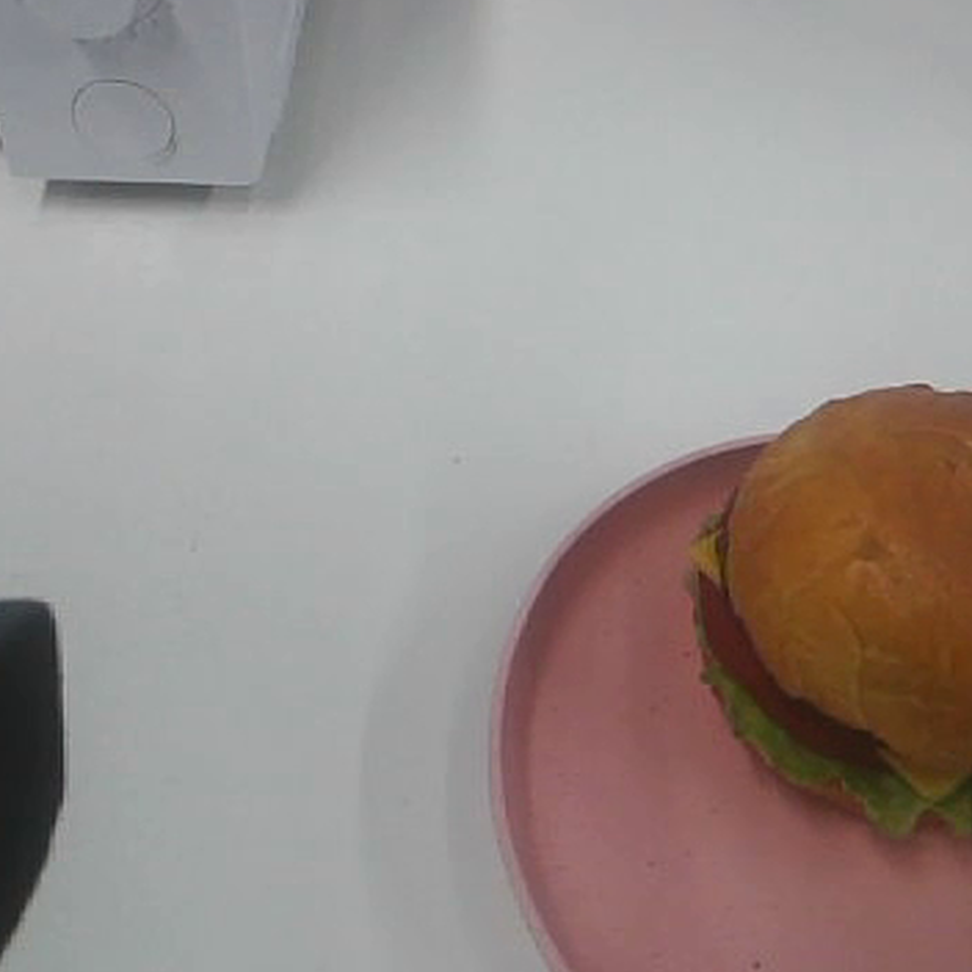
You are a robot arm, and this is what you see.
The off-center distance of the pink plate located at (619, 840) from the gripper centerline is 24 mm right.
According to the wrist camera, the pink plate located at (619, 840) sits relative to the claw's center line at 160 mm down.
Measured sideways from the fingers, the position of the burger located at (929, 592) is 85 mm right.
Along the tool axis, the pink plate located at (619, 840) sits beyond the tool tip by 171 mm.
